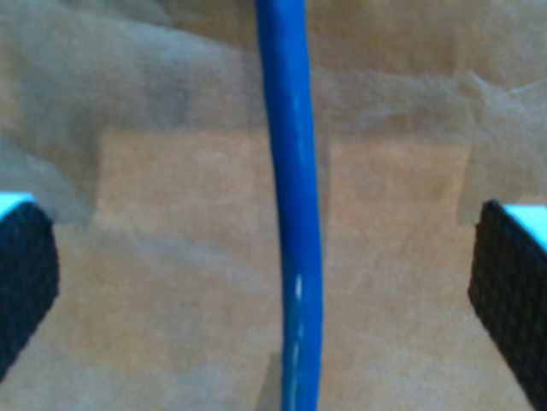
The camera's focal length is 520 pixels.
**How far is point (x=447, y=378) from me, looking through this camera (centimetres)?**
The camera is 11cm from point (x=447, y=378).

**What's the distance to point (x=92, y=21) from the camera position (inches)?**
Somewhere near 3in.

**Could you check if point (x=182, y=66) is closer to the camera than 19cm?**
yes

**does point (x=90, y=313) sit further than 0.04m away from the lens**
yes

